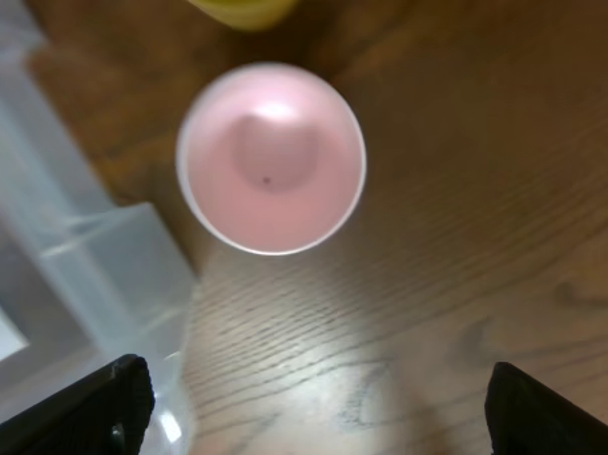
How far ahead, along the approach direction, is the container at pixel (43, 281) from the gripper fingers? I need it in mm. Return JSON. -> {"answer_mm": 158}
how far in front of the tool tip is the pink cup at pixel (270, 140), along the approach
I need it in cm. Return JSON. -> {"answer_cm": 18.3}
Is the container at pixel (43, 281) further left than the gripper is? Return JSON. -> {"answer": true}
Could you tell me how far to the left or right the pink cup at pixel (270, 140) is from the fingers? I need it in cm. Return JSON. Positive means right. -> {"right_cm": -2.6}
